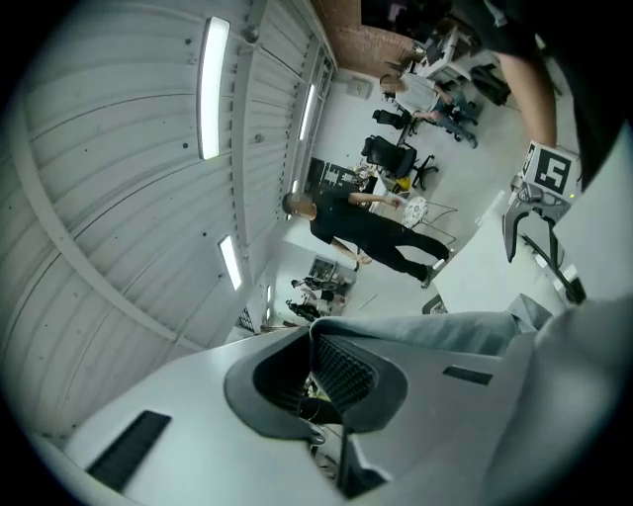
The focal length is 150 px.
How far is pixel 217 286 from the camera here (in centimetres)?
250.4

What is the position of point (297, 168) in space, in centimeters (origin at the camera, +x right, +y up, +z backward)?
(-46.6, 251.6, -407.0)

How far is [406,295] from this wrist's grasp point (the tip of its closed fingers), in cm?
218.4

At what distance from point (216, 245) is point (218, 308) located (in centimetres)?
157.4

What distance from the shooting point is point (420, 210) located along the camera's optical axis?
136.2 centimetres

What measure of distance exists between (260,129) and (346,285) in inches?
175.35

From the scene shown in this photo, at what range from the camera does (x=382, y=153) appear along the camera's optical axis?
88.31 inches

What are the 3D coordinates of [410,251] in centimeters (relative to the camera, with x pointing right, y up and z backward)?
(149.8, 2.2, -204.2)

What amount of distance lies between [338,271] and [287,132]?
381.2 centimetres

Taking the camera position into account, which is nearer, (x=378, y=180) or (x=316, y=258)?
(x=378, y=180)

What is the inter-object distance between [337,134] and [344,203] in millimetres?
4447

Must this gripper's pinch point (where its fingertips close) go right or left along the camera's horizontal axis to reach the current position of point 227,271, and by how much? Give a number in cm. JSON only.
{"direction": "left", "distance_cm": 128.0}

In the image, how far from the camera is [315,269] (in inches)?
185.26

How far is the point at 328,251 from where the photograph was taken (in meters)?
4.466

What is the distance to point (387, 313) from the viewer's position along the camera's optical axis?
2.065 metres

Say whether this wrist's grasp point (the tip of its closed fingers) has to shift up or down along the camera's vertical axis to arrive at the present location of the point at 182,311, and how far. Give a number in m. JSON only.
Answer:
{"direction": "down", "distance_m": 0.842}

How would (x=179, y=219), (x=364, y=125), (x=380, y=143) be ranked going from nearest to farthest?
(x=179, y=219)
(x=380, y=143)
(x=364, y=125)

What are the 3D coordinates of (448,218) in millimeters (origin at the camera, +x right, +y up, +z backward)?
(1637, 413, -1412)

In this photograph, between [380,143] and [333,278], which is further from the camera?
[333,278]

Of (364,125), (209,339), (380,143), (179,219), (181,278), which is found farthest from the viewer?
(364,125)

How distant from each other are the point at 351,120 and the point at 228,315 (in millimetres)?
6588

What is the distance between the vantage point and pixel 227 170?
1804 millimetres

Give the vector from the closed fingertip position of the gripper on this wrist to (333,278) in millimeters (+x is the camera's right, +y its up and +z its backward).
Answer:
(612, -701, -4259)

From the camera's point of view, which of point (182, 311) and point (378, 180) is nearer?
point (182, 311)

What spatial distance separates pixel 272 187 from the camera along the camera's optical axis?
133.58 inches

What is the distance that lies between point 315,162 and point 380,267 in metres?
4.228

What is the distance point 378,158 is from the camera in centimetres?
233.0
